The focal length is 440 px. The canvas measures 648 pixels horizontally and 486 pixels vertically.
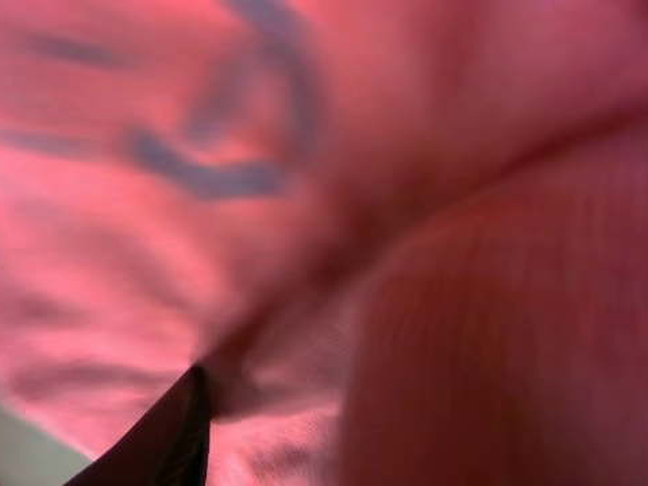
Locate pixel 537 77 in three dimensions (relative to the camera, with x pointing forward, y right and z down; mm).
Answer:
(77, 36, -28)

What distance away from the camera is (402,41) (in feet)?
0.273

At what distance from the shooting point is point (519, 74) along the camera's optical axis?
0.078 metres

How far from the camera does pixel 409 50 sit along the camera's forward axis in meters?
0.083

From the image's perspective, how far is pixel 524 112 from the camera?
0.260 ft

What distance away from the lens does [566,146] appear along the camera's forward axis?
7.8cm

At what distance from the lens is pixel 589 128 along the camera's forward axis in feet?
0.250

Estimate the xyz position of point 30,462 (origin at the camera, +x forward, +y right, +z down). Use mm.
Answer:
(244, -175, 132)

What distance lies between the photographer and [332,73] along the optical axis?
0.089 meters

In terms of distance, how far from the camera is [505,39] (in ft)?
0.253

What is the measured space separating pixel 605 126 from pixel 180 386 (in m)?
0.086

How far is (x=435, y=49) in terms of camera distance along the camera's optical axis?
3.20 inches

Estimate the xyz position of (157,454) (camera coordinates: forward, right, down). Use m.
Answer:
(0.058, -0.023, 0.029)
